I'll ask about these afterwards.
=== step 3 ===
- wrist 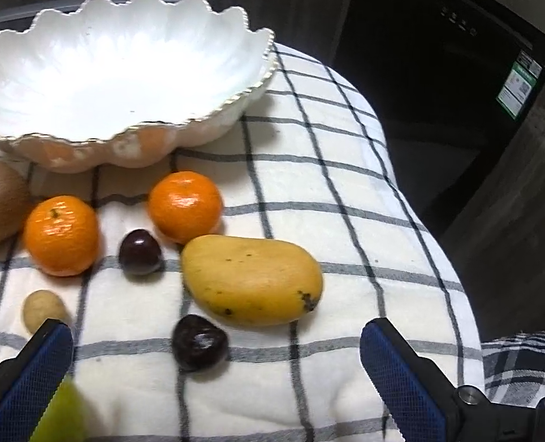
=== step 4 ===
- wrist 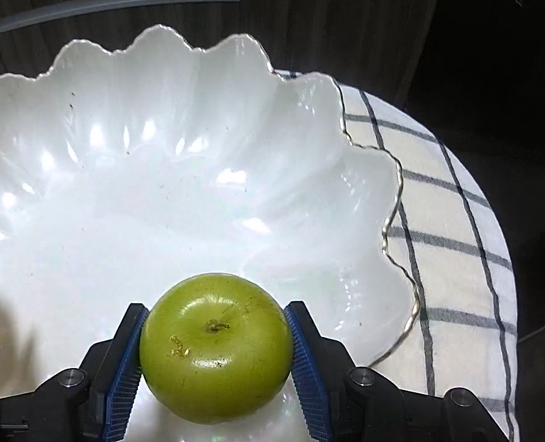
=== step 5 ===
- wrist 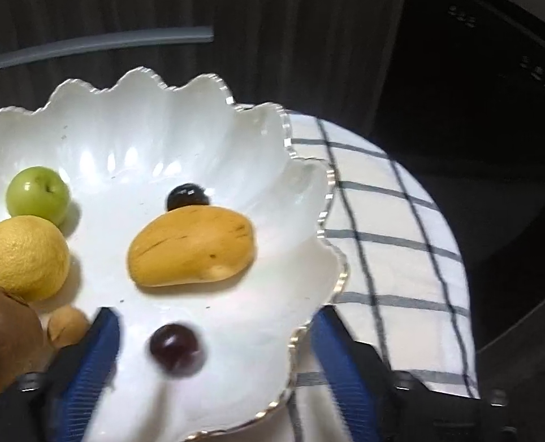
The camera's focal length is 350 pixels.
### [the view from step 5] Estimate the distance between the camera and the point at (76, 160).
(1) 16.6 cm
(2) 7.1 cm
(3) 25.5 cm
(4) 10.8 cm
(3) 25.5 cm

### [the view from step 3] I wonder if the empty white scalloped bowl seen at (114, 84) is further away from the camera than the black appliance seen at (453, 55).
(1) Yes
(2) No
(2) No

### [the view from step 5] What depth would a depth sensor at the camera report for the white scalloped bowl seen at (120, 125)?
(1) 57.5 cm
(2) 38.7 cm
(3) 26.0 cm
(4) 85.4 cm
(3) 26.0 cm

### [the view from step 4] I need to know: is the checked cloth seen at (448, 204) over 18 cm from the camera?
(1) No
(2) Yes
(2) Yes

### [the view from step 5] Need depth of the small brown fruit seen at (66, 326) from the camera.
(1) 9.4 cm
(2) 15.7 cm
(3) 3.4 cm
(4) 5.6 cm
(2) 15.7 cm

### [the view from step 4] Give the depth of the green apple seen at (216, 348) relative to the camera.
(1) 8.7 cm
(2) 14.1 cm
(1) 8.7 cm

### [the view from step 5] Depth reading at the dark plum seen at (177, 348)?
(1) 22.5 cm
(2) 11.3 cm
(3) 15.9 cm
(3) 15.9 cm

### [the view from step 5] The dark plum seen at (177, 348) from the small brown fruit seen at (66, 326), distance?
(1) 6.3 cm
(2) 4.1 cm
(1) 6.3 cm

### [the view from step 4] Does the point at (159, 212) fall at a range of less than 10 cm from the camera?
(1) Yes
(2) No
(2) No

